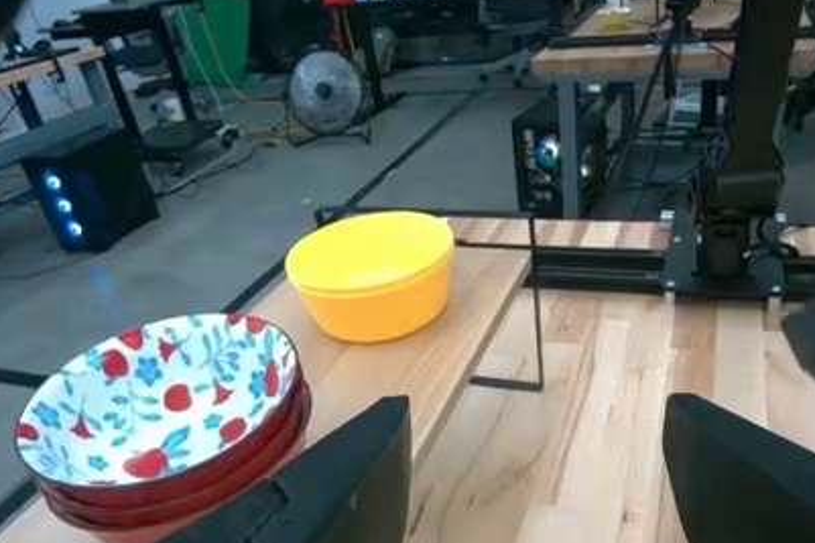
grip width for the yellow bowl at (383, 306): 10.1 centimetres
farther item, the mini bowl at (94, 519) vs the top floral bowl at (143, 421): the top floral bowl
